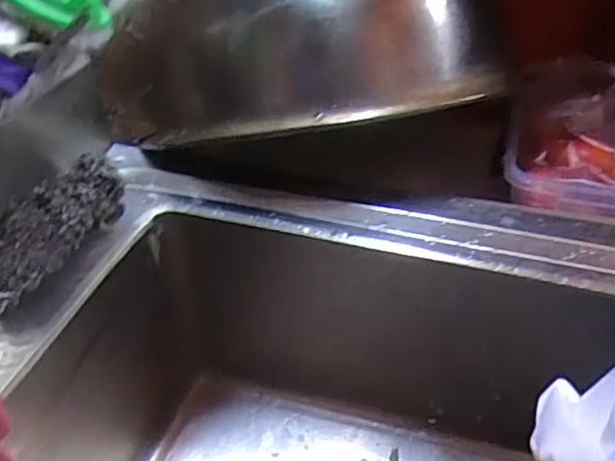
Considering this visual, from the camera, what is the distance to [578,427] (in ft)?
1.010

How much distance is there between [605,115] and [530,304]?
0.254 metres

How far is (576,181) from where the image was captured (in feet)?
1.913

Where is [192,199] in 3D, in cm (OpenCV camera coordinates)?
(-10.7, -2.9, 59.2)

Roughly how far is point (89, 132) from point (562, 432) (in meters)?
0.531

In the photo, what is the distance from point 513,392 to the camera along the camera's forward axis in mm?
572

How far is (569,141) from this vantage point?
2.016ft

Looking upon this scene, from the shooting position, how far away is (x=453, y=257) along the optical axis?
51.0 centimetres

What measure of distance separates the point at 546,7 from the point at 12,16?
2.768ft

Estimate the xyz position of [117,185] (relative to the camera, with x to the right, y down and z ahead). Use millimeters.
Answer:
(-170, -40, 568)

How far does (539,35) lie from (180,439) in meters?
0.876

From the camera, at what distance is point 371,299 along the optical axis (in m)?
0.575

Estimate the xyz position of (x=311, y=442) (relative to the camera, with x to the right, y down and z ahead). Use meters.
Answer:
(0.004, 0.226, 0.660)

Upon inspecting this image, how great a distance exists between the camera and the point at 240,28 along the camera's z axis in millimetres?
569

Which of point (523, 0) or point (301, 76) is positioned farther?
point (523, 0)

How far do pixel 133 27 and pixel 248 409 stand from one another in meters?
0.451

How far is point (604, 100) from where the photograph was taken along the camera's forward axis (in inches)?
25.44

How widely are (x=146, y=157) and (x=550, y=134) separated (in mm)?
411

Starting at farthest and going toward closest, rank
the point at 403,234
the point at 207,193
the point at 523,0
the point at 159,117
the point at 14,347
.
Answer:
the point at 523,0 → the point at 159,117 → the point at 207,193 → the point at 403,234 → the point at 14,347

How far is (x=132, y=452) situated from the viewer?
24.86 inches

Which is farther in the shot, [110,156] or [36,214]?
[110,156]

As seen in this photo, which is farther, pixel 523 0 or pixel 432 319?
pixel 523 0

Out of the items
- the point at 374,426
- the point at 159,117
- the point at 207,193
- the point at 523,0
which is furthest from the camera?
the point at 523,0
